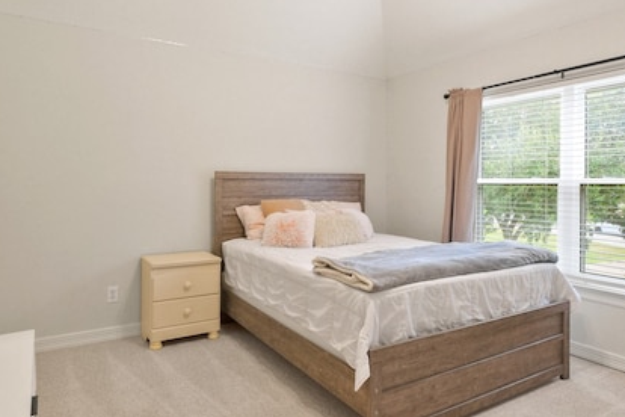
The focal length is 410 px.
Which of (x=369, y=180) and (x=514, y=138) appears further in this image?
(x=369, y=180)

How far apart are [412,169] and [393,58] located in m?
1.19

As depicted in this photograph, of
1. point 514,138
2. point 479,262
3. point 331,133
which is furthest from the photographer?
point 331,133

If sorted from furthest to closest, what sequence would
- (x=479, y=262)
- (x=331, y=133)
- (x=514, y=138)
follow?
(x=331, y=133)
(x=514, y=138)
(x=479, y=262)

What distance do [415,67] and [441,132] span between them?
30.4 inches

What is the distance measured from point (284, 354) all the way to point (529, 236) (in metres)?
2.23

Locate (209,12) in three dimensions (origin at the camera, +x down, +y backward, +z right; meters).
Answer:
(-1.59, -3.28, -0.84)

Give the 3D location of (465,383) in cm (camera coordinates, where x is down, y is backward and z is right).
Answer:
(89, -217, 79)

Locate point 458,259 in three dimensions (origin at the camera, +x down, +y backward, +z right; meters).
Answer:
(0.27, -2.31, 0.80)

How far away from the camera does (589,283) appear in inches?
118

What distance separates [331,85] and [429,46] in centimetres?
102

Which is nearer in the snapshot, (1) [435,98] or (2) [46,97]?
(2) [46,97]

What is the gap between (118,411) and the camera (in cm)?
223

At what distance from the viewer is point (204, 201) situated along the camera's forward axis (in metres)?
3.60

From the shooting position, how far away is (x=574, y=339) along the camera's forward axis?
3059 millimetres

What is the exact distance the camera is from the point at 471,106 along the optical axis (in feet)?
11.7

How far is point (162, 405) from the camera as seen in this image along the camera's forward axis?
230 centimetres

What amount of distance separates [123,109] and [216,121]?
760 millimetres

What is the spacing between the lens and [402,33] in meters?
3.96

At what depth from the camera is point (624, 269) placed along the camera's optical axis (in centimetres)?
287

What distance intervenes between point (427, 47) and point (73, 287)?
145 inches

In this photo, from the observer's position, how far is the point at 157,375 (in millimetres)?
2654

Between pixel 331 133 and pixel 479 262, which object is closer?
pixel 479 262
